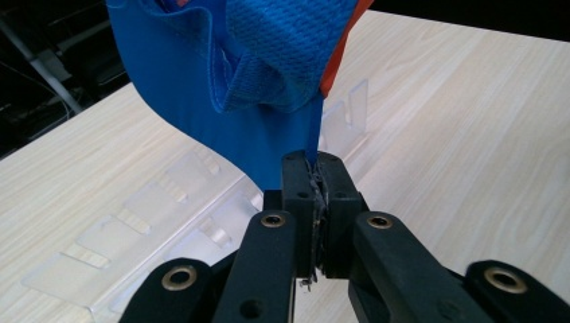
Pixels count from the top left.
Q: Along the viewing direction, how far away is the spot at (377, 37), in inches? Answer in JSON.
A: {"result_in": 17.1}
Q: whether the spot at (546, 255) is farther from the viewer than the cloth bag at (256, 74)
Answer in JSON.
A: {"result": true}
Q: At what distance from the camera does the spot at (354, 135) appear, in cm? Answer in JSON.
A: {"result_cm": 29.7}
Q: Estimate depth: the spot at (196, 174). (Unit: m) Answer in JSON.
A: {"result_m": 0.257}
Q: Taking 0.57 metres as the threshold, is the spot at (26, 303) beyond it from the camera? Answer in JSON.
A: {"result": false}
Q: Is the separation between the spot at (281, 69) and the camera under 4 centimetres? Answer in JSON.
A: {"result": false}
